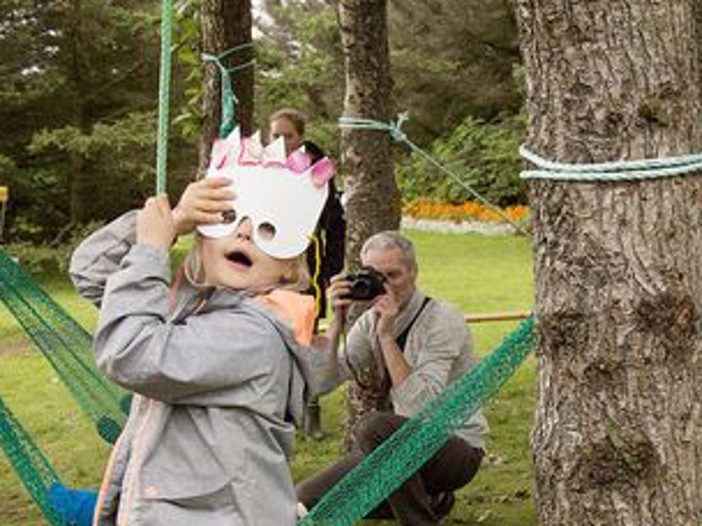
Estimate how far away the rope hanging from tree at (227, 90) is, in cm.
616.2
